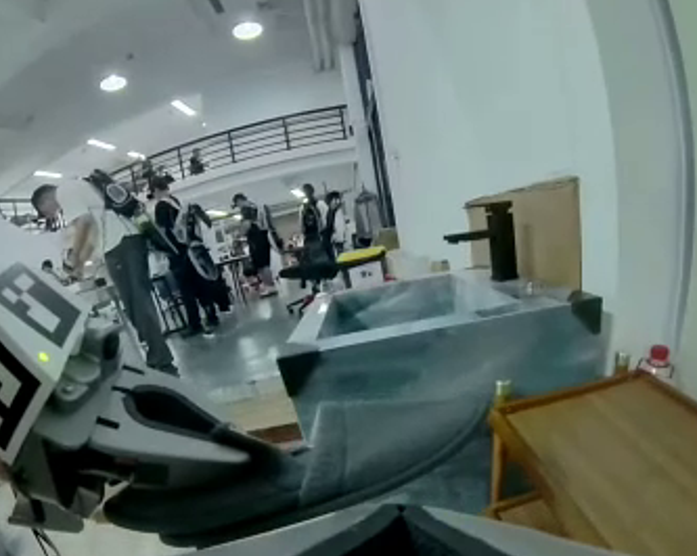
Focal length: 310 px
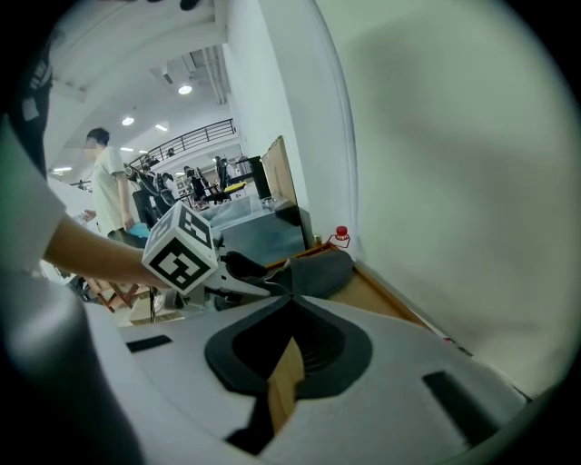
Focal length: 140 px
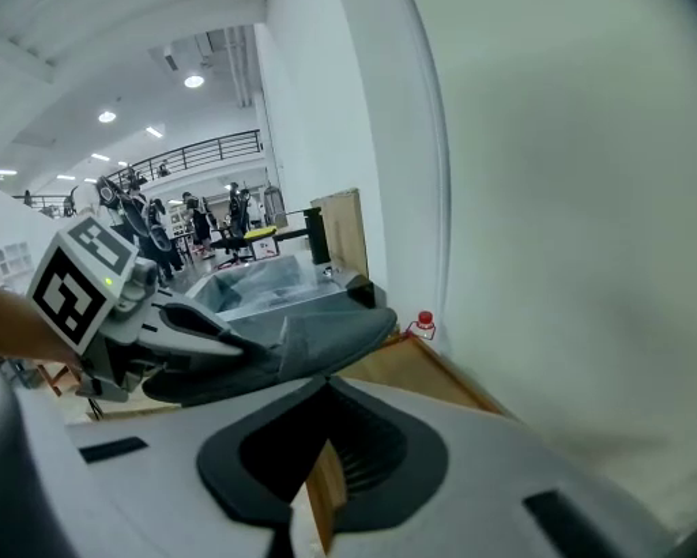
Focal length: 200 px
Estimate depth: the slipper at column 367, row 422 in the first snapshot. 21.1 centimeters
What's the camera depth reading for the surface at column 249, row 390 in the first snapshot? 174.1 centimeters
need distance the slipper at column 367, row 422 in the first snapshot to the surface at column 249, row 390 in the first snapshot 172.4 centimeters
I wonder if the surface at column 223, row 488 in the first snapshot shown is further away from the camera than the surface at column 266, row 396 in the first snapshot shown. no
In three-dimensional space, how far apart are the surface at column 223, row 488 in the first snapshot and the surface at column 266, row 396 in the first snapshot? 163.4 centimeters
